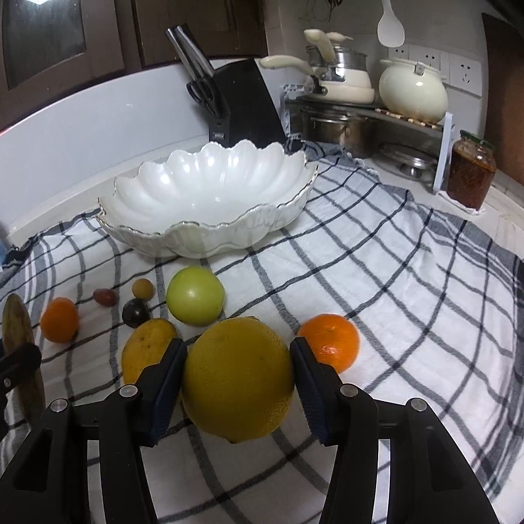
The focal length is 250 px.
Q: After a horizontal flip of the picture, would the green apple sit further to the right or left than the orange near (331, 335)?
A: right
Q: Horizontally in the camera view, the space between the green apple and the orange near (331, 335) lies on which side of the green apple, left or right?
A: right
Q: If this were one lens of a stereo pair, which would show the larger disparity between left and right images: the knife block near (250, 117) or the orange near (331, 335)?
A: the orange
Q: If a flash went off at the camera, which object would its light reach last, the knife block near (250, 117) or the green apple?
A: the knife block
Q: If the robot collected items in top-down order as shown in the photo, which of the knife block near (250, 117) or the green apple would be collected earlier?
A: the knife block
